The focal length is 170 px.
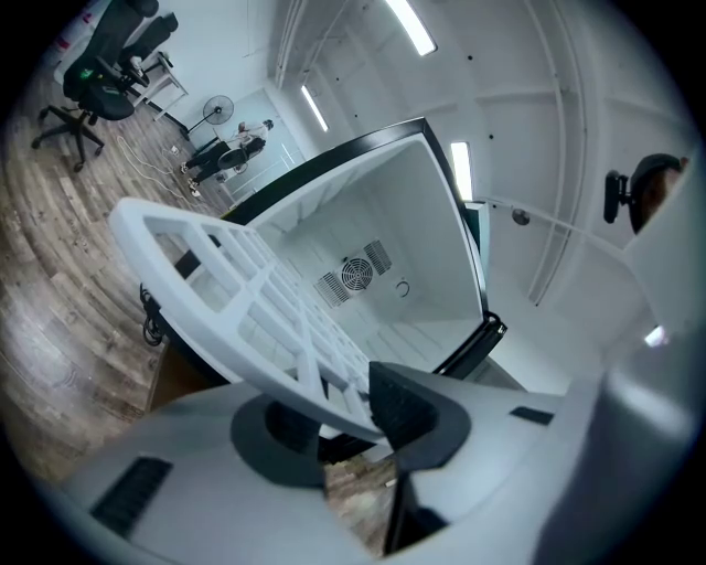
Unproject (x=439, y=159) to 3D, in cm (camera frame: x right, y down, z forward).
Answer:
(12.3, -17.4, 18.8)

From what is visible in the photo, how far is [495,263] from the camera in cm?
240.8

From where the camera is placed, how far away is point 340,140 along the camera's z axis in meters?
3.576

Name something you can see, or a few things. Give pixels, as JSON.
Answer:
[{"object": "shelf", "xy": [248, 305]}]

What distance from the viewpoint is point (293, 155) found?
10.026ft

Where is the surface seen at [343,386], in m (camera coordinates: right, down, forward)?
(-0.006, 0.066, 0.095)

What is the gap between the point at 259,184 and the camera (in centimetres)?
299.1

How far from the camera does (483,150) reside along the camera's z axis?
1.525 metres

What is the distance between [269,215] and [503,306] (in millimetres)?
3197

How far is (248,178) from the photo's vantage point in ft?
9.355

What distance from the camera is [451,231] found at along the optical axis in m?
0.243

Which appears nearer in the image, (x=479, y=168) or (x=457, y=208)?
(x=457, y=208)

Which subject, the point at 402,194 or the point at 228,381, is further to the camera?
the point at 402,194

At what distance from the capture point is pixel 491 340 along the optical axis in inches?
10.80

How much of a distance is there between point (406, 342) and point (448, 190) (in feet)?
1.068

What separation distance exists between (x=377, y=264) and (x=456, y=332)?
0.246 meters

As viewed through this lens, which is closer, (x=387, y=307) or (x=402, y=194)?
(x=402, y=194)

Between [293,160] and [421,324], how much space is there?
13.647 feet
